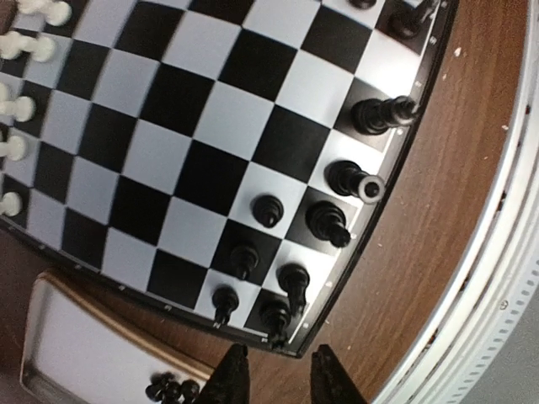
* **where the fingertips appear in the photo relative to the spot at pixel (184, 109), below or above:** below
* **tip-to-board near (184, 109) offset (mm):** left by 48, up by 78, forward by 77
